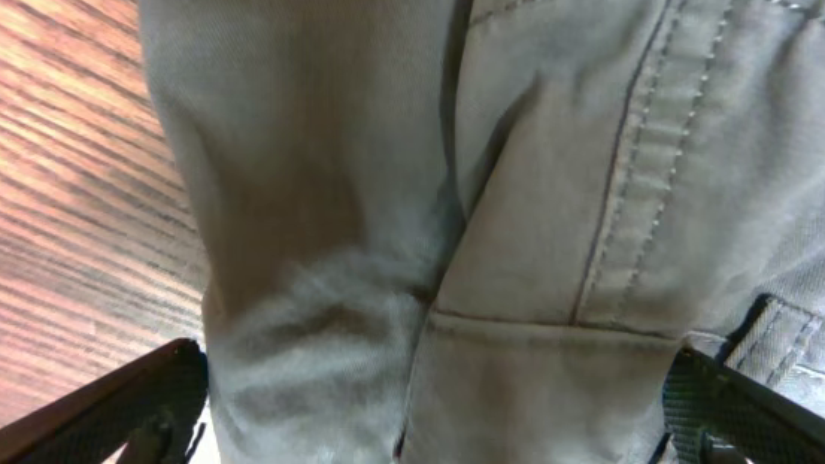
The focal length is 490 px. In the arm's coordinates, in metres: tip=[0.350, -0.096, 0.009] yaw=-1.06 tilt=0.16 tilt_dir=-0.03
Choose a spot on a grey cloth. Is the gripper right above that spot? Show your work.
Grey cloth: at (542, 136)
Going straight down, the gripper lands at: (434, 368)
Gap right in the image ≈ 0.018 m
Gap up in the image ≈ 0.046 m
Image right, in the arm's axes = (cos(yaw), sin(yaw)) = (cos(-1.06), sin(-1.06)) = (0.489, -0.872)
Image up, in the arm's axes = (-sin(yaw), cos(yaw)) = (0.872, 0.489)
Move = gap right × image right + gap up × image up = 0.018 × (0.489, -0.872) + 0.046 × (0.872, 0.489) = (0.049, 0.007) m
New position = tip + move = (0.350, -0.096) + (0.049, 0.007) = (0.399, -0.089) m
Distance to move = √(0.049² + 0.007²) = 0.049 m
Lined up (within 0.02 m)? 0.049 ≥ 0.02, so no
